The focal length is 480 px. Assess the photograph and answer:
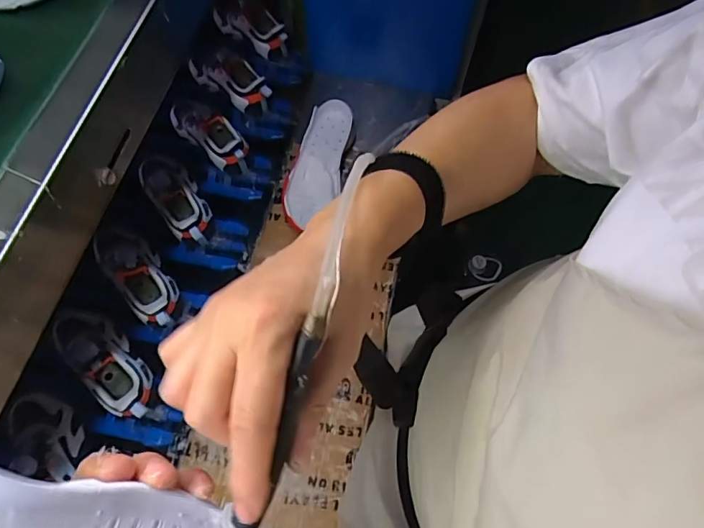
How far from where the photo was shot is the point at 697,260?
0.200 metres

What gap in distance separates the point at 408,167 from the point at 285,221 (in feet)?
1.530

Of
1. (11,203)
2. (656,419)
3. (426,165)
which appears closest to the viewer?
(656,419)

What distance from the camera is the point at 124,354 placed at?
65.1cm

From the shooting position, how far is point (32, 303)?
67.2 cm

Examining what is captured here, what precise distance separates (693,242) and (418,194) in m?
0.144

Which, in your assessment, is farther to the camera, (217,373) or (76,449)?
(76,449)

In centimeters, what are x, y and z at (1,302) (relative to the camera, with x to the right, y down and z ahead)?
(-47.0, 5.1, 65.0)

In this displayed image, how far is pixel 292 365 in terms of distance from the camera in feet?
0.720

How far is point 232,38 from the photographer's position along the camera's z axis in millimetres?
886

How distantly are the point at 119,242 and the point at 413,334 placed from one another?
1.551 ft

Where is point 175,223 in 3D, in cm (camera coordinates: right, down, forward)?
(-26.4, -6.1, 71.6)

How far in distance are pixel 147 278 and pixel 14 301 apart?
175mm

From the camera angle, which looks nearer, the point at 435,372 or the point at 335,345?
the point at 335,345

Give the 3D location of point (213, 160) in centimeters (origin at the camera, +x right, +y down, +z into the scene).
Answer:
(-23.2, -17.2, 80.0)

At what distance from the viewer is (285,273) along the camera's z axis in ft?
0.771

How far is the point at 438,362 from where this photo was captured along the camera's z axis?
37.4cm

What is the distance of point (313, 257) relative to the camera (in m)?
0.252

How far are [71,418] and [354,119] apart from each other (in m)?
0.606

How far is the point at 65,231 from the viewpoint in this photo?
722mm

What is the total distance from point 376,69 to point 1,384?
721 mm

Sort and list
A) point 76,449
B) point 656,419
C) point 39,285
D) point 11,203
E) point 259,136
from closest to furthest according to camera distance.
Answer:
point 656,419 → point 11,203 → point 76,449 → point 39,285 → point 259,136

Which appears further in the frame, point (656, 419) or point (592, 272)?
point (592, 272)
